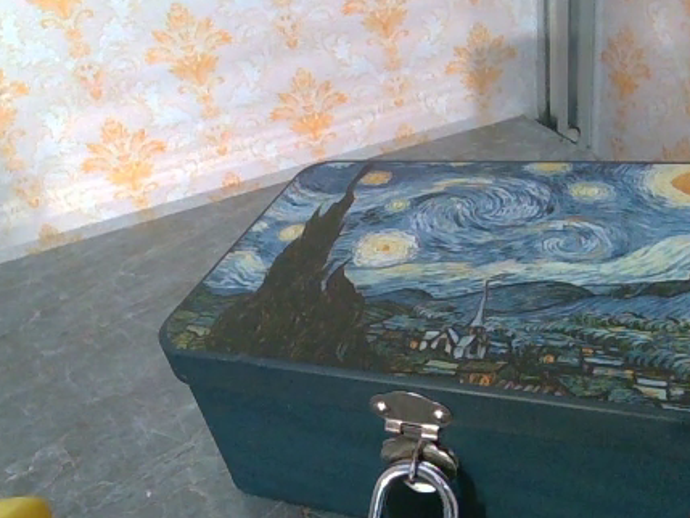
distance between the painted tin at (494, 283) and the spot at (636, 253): 1.7 in.
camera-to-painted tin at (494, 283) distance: 7.4 in.
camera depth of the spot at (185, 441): 10.3 in.
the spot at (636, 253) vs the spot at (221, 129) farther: The spot at (221, 129).
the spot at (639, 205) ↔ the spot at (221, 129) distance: 13.5 in.
